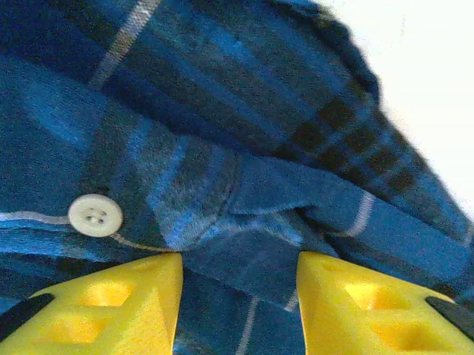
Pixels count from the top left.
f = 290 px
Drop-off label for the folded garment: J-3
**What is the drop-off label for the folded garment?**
The drop-off label for the folded garment is J-3.

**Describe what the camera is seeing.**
A crumpled blue plaid cloth, which looks like a shirt, lies on a pale surface. A light-coloured button sits on the left side of the fabric. Yellow gripper fingers reach in from the bottom of the view.

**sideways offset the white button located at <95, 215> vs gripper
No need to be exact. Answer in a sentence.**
The sideways correction needed to align the end effector with the white button located at <95, 215> is 4 cm to the left.

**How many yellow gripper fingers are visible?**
Two yellow gripper fingers are visible.

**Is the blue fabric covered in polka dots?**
No, the blue fabric has a plaid pattern of stripes rather than polka dots.

